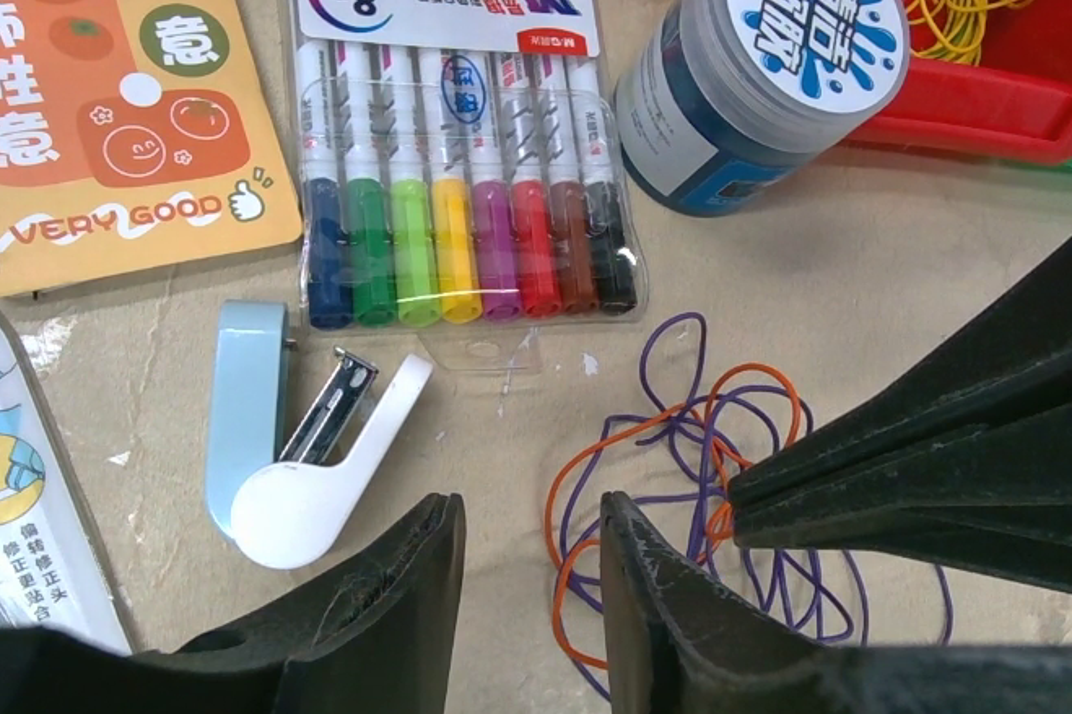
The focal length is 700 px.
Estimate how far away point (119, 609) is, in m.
0.18
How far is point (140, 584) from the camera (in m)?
0.18
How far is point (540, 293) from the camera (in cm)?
21.0
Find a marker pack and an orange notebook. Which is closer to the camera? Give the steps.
Marker pack: pixel (457, 147), depth ≈ 21.1 cm
Orange notebook: pixel (88, 122), depth ≈ 18.0 cm
Comparison: 18.0 < 21.1
Answer: orange notebook
